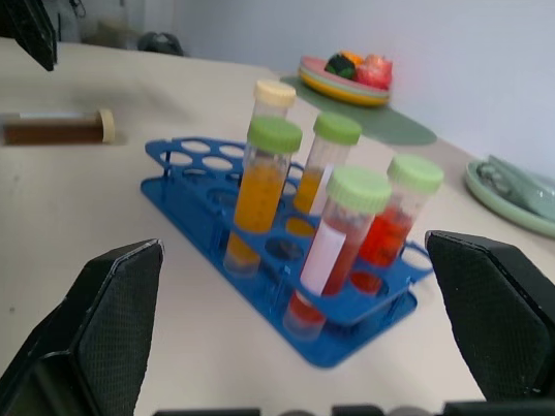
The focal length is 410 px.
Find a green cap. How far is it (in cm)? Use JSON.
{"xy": [361, 190], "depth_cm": 21.2}
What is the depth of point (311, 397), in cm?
24.5
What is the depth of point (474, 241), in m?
0.09
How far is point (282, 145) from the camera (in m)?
0.25
